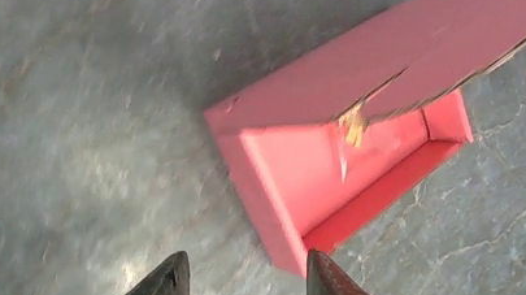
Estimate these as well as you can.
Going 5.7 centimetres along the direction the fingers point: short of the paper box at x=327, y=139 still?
yes
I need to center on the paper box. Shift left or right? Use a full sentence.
Relative to my fingers, the paper box is on my right.
